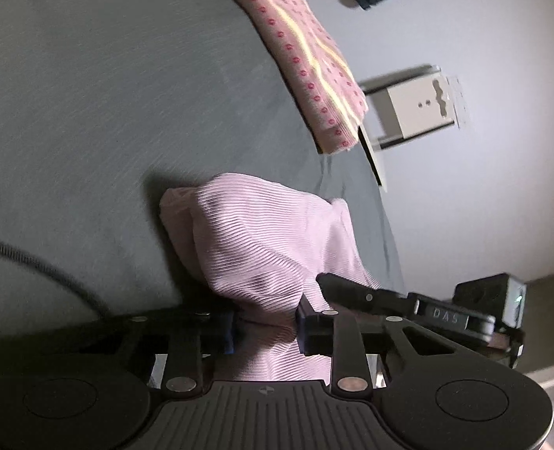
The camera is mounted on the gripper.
Under 0.094 m from the camera, point <208, 135>? Reply YES or NO. -> NO
From where this photo was taken, how far away is point <409, 197>? -> Approx. 1.817 m
Work out how far point <71, 348> is from point <409, 197>. -> Approx. 2.012 m
Which is farther out, point <351, 359> or point <278, 420>? -> Point <351, 359>
How much distance separates the camera from point <71, 348>? -> Approx. 0.063 m
From where this photo was taken, how far away is point <320, 179>? -> Approx. 0.274 m
